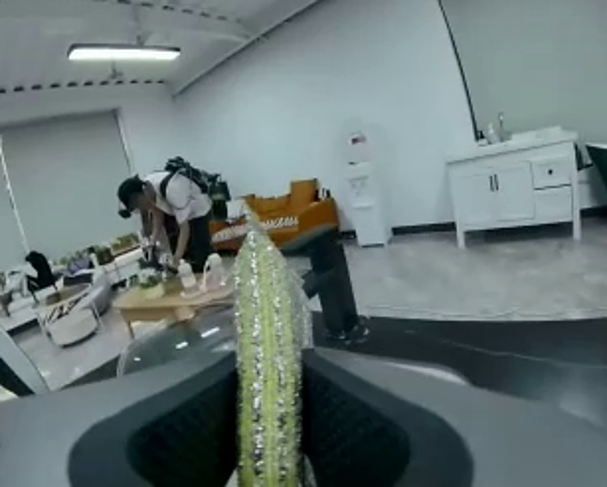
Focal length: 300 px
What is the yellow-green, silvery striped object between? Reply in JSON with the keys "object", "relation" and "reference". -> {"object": "yellow-green striped object", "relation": "between", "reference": "the gripper's dark jaws"}
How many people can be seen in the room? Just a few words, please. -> One person.
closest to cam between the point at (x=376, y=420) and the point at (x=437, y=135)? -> point at (x=376, y=420)
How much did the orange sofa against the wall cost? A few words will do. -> Can't tell from the photo.
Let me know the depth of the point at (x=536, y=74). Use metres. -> 2.08
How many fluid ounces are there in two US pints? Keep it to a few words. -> 32 fluid ounces.
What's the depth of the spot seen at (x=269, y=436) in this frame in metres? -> 0.08
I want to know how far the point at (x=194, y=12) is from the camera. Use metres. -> 2.49
